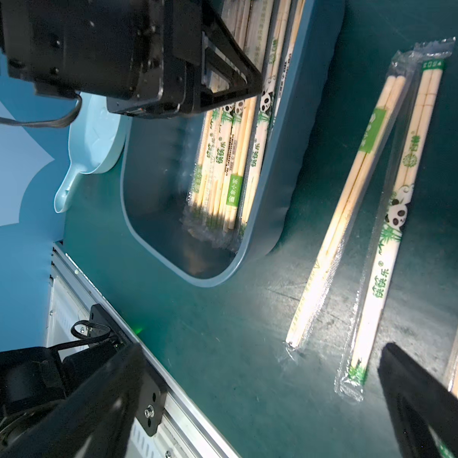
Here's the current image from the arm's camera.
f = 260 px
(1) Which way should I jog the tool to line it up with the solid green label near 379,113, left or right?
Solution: right
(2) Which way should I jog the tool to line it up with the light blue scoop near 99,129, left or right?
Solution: left
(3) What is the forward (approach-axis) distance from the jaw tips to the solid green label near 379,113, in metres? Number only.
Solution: 0.12
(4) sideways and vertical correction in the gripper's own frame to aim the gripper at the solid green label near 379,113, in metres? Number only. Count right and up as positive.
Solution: [0.08, 0.07]
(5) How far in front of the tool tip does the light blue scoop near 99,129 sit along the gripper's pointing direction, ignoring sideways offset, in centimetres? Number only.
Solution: 36
